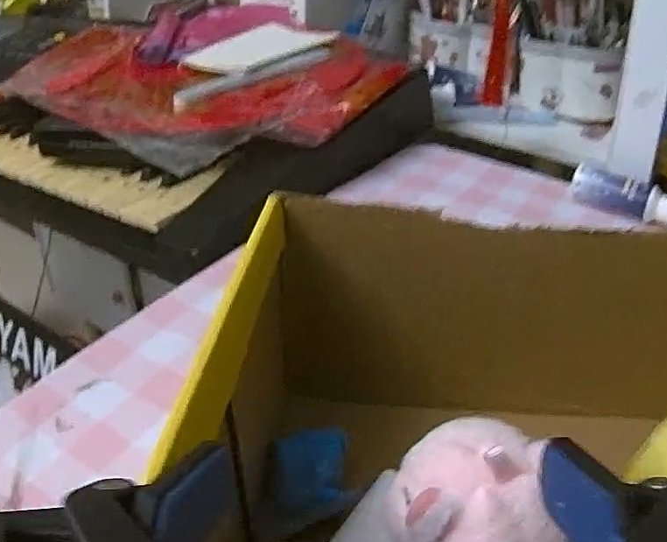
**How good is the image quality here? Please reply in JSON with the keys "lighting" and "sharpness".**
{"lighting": "fairly even indoor light, with shadow inside the box", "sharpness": "somewhat soft and blurry"}

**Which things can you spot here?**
A cardboard box, a pink plush toy, a blue item, a keyboard, red plastic wrapping, a checked tablecloth, a tube and some containers.

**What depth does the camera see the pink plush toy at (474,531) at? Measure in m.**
0.17 m.

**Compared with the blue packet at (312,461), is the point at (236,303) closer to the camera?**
Yes.

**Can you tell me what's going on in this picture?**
A gripper is reaching into an open cardboard box that holds a soft pink toy, on a checked tablecloth in a cluttered room with an electronic keyboard.

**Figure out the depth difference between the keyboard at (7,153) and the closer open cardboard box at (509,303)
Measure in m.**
0.33 m.

